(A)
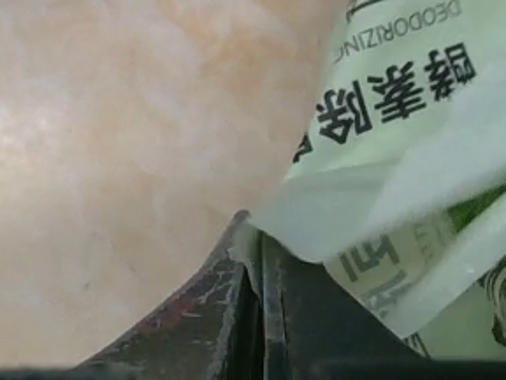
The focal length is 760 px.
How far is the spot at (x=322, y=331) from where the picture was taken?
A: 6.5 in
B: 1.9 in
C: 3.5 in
C
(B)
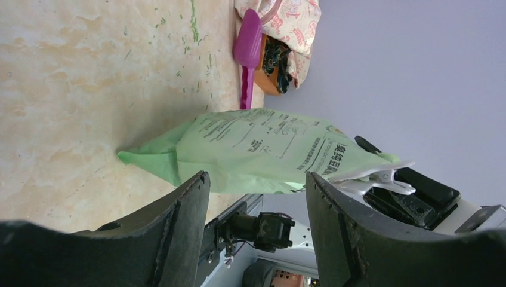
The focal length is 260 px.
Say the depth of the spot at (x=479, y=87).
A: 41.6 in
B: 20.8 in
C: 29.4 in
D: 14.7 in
C
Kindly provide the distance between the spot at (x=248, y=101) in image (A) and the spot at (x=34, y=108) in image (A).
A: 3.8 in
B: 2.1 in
A
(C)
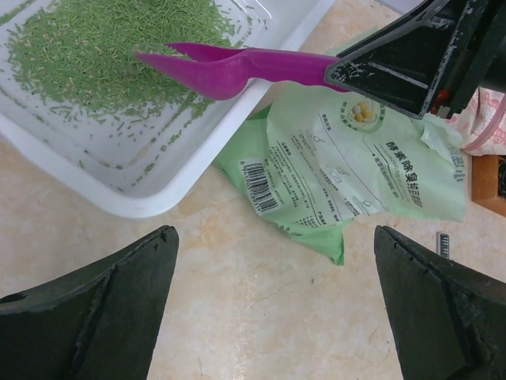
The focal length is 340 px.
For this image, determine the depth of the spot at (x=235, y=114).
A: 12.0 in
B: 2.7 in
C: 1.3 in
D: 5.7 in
A
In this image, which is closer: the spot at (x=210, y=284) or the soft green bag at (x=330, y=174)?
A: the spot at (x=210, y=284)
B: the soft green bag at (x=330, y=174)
B
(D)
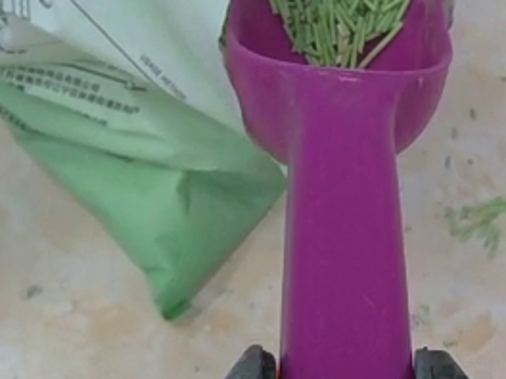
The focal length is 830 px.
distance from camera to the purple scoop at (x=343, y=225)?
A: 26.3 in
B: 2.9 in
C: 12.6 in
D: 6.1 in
D
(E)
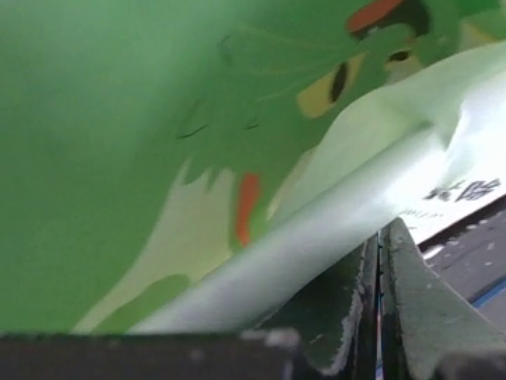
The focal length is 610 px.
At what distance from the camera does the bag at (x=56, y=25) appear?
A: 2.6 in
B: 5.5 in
B
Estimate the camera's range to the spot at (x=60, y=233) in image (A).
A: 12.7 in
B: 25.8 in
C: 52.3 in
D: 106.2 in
A
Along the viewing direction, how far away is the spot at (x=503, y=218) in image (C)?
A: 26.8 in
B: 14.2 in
A
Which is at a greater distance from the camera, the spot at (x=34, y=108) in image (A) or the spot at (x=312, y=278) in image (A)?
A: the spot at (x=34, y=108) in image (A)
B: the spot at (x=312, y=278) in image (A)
A
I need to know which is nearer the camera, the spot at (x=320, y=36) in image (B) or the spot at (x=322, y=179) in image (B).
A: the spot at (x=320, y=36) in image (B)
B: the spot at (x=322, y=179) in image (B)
B
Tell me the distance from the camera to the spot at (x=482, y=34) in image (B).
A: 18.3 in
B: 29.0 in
B
